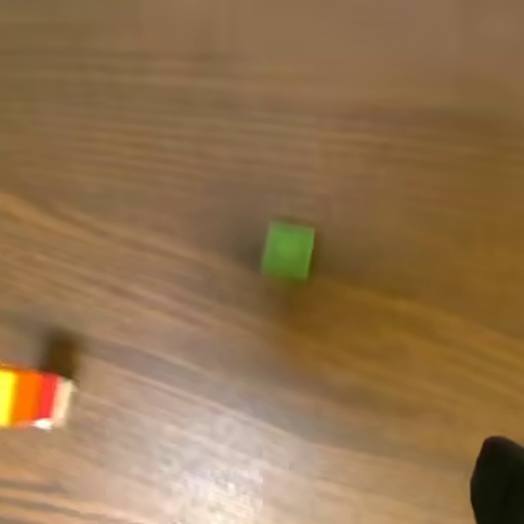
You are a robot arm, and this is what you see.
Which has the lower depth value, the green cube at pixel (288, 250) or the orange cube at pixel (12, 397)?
Looks like the orange cube.
